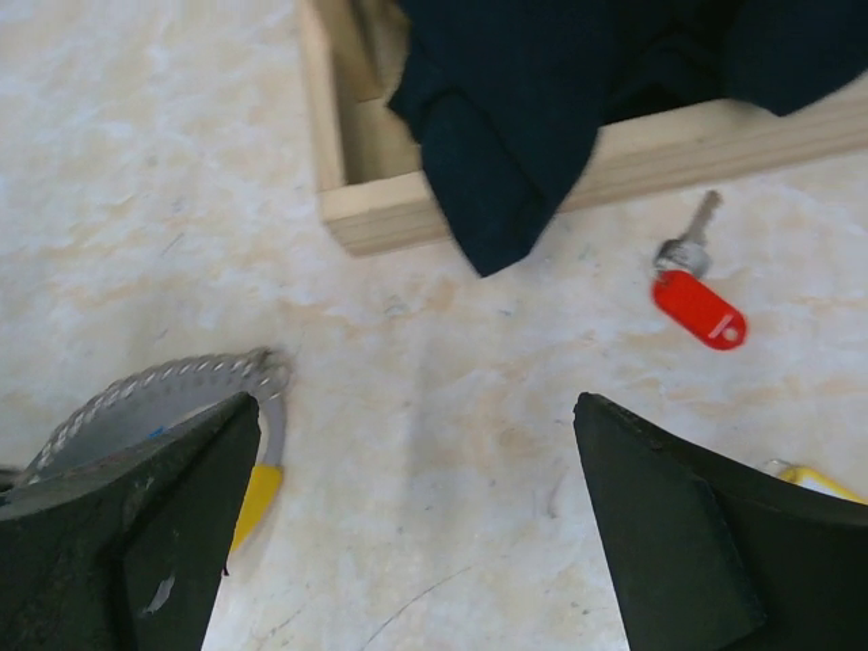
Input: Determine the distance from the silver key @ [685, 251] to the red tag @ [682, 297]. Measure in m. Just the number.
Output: 0.025
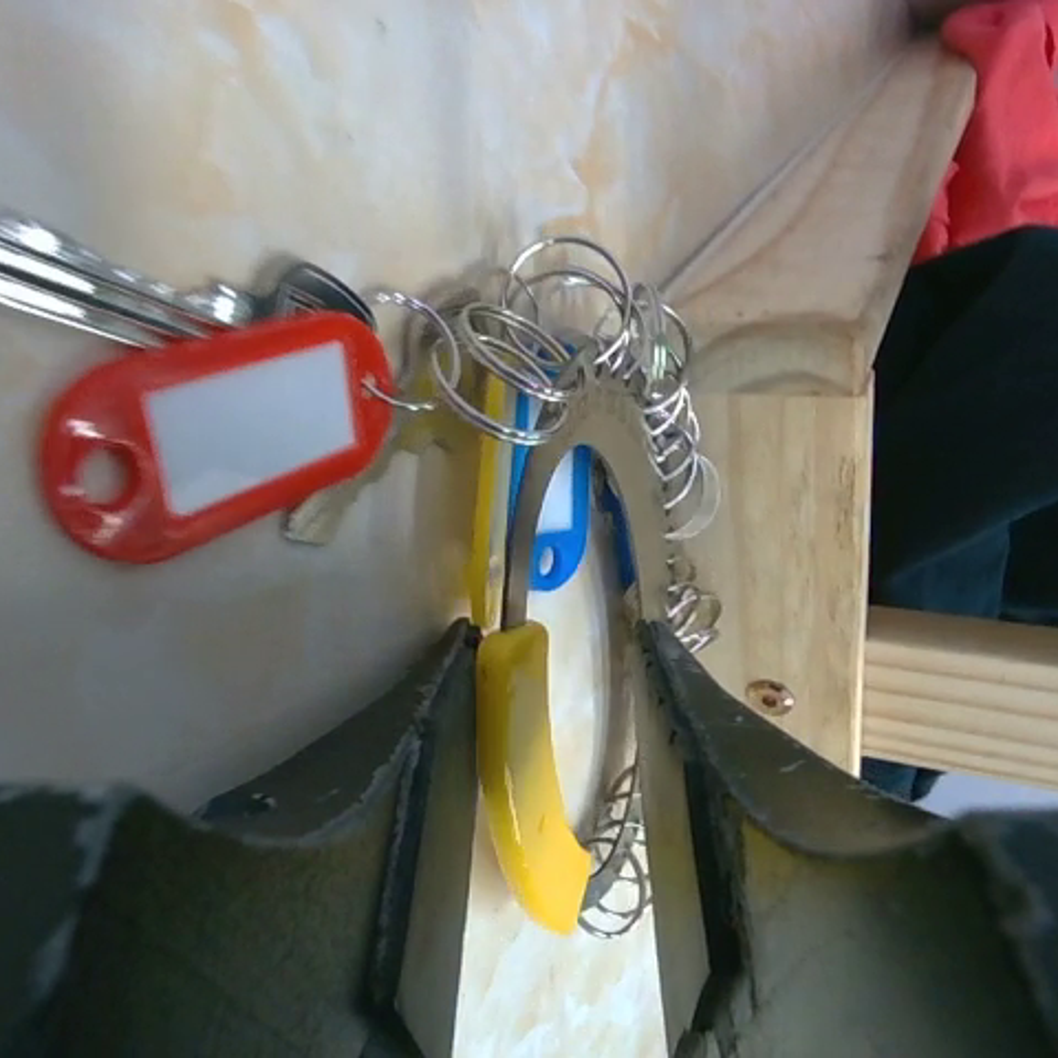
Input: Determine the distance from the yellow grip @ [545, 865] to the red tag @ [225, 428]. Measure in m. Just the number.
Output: 0.093
